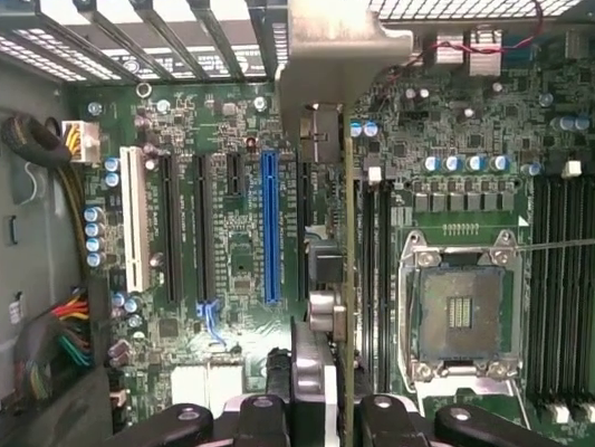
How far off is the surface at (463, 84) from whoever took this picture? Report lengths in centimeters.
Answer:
26.3 cm
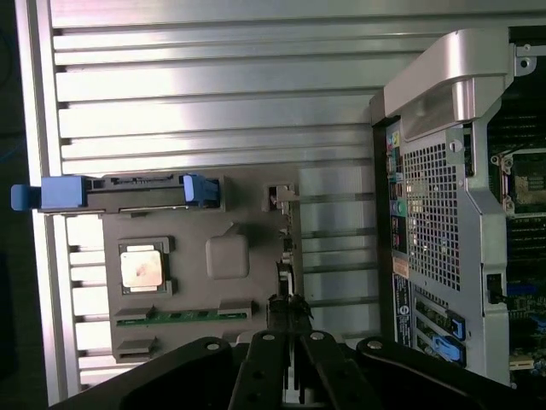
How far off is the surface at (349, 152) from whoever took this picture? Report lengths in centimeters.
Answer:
37.9 cm
